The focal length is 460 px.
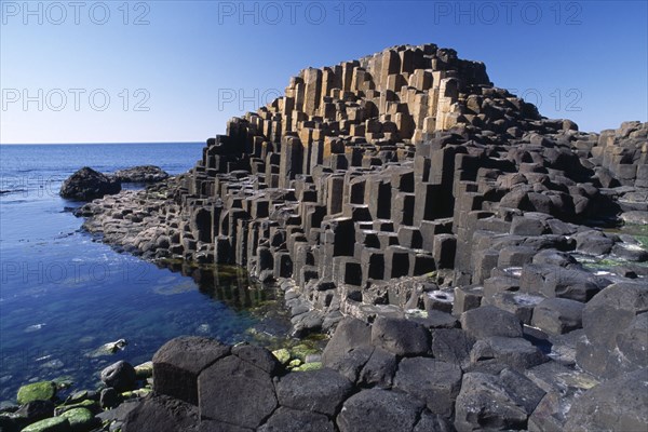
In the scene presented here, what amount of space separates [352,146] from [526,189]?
36.7 feet

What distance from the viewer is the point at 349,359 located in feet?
15.6

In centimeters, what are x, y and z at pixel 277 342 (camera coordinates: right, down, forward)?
(-120, 323, 1180)

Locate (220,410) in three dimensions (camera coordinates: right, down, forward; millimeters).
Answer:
(-959, 1813, 4316)

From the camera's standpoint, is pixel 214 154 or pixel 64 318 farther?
pixel 214 154

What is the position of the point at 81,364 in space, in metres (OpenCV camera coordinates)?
(-5.79, 3.55, 11.09)

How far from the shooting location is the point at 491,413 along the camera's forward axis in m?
3.80

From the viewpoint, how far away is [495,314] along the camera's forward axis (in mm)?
5309

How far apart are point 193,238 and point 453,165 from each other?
13493 mm

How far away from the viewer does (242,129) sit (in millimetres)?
30859

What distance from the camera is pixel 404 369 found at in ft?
15.2

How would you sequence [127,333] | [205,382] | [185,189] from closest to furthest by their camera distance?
[205,382] < [127,333] < [185,189]

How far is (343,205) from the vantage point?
15133mm

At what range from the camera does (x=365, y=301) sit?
12.3 meters

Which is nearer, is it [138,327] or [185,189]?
[138,327]

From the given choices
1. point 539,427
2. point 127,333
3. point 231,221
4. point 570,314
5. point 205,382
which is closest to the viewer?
point 539,427

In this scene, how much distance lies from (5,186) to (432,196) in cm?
6784

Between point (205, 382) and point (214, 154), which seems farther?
point (214, 154)

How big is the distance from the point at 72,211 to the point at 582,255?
39105 millimetres

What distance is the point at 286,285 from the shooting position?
1595 cm

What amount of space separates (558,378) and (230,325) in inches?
410

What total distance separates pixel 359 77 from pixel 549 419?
26435mm

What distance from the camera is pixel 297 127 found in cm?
2833
